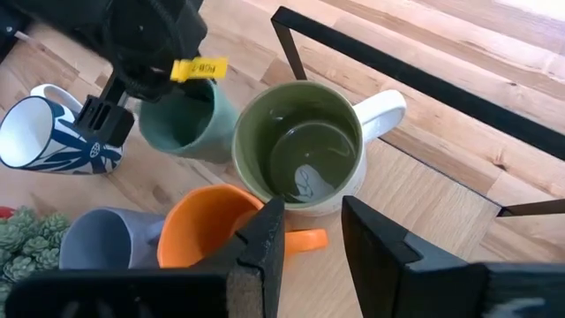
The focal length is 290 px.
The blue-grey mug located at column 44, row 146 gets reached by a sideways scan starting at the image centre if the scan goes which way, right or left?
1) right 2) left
2)
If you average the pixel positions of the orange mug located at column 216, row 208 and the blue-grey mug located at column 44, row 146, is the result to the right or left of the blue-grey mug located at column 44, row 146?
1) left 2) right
2)
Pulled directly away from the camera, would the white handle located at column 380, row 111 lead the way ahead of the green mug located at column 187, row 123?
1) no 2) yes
1)
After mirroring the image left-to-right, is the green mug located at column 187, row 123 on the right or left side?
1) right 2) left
1)
